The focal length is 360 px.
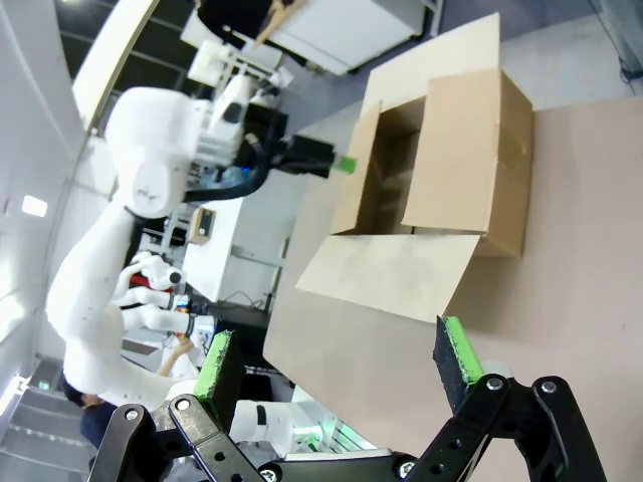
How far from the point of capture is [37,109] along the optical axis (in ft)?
7.545

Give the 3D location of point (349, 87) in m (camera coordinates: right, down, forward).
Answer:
(0.212, -1.271, 2.704)

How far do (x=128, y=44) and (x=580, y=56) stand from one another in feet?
17.866

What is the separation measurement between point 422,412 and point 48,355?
4.977 meters

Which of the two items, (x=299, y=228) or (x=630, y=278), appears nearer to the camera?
(x=630, y=278)

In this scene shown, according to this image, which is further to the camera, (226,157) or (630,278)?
(226,157)

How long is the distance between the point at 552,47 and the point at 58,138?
4.336 m

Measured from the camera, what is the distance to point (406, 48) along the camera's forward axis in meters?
2.254

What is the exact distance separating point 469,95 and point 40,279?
15.940ft

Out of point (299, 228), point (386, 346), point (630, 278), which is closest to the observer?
point (630, 278)

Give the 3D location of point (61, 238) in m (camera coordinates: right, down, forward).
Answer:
(-3.527, -0.143, 4.095)

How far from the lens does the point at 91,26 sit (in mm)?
3818

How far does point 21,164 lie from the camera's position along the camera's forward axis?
232.4 centimetres

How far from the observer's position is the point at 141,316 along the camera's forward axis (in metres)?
1.702

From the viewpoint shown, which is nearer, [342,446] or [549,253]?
[549,253]

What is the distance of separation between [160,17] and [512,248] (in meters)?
6.180

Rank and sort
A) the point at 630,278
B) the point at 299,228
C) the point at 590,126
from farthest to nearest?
1. the point at 299,228
2. the point at 590,126
3. the point at 630,278

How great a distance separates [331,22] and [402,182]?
2046 millimetres

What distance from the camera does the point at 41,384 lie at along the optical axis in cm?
302.6

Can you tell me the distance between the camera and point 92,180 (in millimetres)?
4328

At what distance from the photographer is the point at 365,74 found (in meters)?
2.564

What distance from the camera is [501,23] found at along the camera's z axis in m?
1.525

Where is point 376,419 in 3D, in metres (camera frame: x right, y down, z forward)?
(0.095, 0.301, 0.597)
